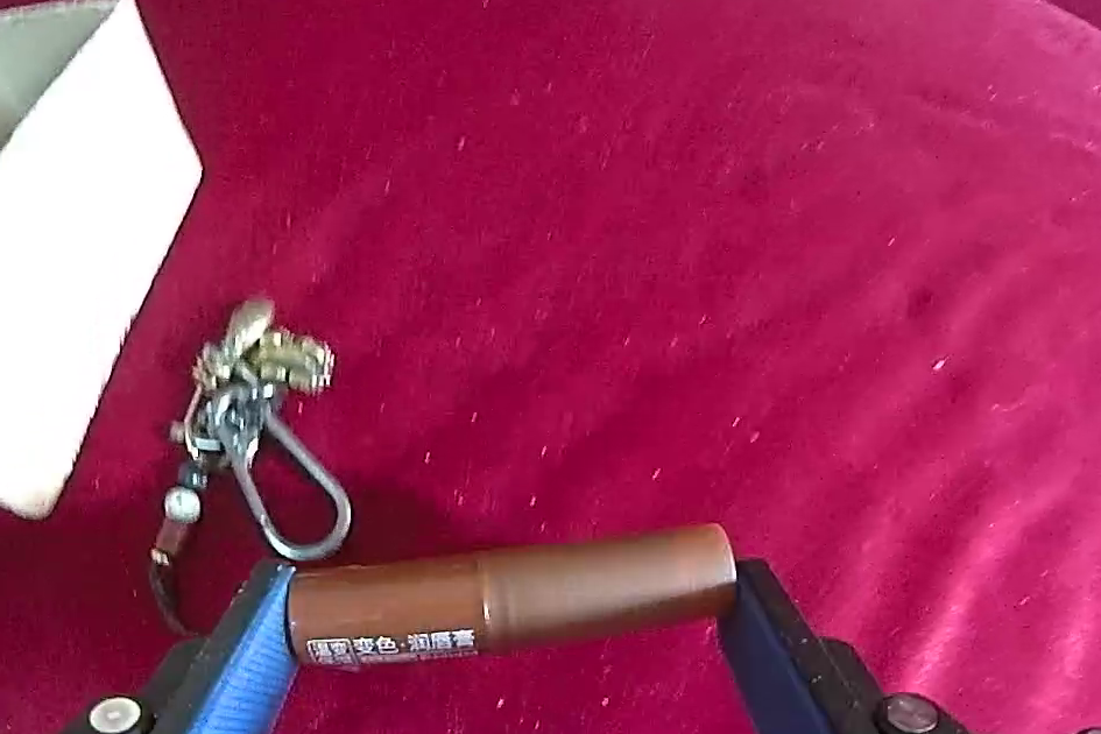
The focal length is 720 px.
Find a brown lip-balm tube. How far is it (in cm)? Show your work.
Location: (519, 595)
Edge pixels: (506, 549), (517, 646)
Size in pixels = sqrt((517 - 506)^2 + (646 - 549)^2) = 98 px
Real size: about 1.6 cm
Depth = focal length * real size / size in pixels = 720 * 1.6 / 98 = 11.8 cm
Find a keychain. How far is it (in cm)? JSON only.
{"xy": [253, 365], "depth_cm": 17.4}
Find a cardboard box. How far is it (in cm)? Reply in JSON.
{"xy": [40, 281], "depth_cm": 13.8}
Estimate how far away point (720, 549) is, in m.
0.115
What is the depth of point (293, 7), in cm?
24.4
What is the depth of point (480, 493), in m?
0.167
